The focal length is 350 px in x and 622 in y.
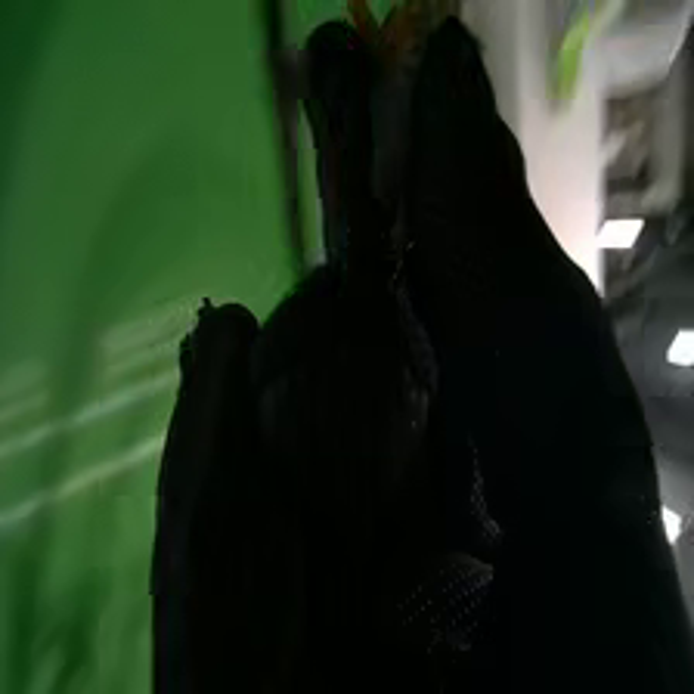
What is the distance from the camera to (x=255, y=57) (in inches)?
12.77

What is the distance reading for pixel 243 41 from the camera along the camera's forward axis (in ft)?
1.034

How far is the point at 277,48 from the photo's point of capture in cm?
33.4

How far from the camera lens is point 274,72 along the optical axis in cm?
33.5

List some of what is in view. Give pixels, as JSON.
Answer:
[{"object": "green cloth", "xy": [109, 187]}]
